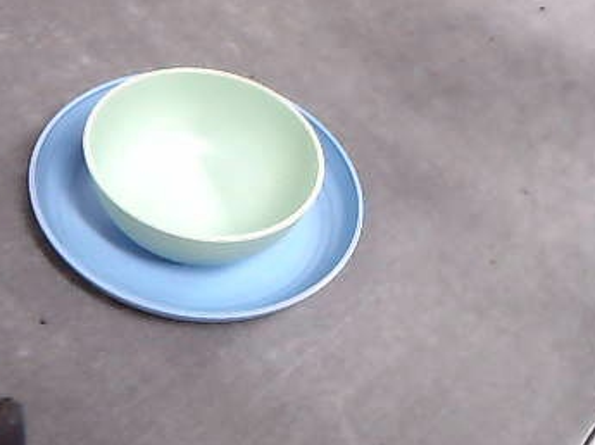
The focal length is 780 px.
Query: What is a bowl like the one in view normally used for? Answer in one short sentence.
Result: It is used to hold food such as soup or cereal.
Query: What's the distance to the plate seen at (304,252) from the camera position (cm)?
Result: Around 48 cm.
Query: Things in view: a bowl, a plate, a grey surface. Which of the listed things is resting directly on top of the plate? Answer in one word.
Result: Bowl
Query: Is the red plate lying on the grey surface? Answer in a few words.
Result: The plate is blue, not red.
Query: Distance between the plate seen at (304,252) and pixel (249,297) please
Report lengths in cm.
Result: approx 5 cm
